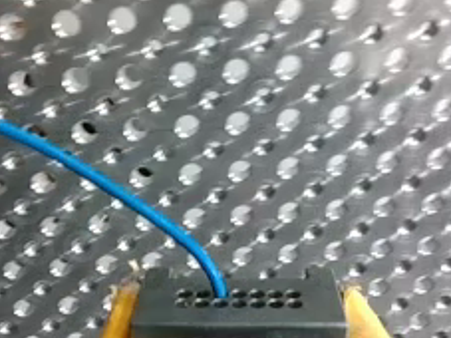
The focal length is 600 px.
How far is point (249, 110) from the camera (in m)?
0.23
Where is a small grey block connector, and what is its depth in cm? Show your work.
Position in the image: (269, 329)
Edge pixels: (132, 320), (344, 320)
Size in the image = 344 - 132 = 212 px
Real size ~ 4.1 cm
Depth = focal length * real size / size in the image = 600 * 4.1 / 212 = 11.6 cm
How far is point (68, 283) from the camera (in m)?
0.27
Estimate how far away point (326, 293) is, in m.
0.12
